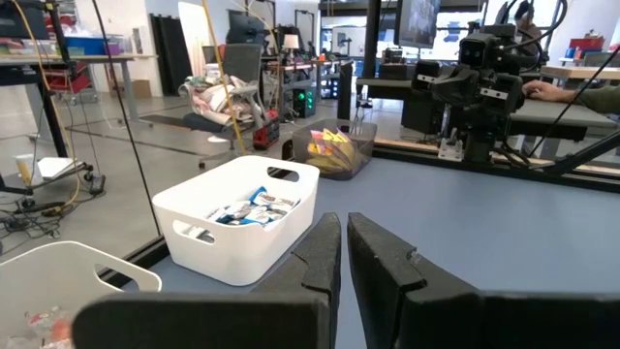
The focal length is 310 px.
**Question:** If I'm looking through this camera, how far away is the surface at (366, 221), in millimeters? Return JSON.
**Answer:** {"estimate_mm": 95}

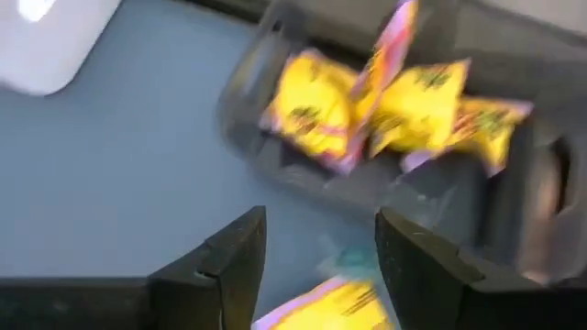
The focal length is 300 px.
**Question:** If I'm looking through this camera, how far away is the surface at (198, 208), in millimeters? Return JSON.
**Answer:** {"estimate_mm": 210}

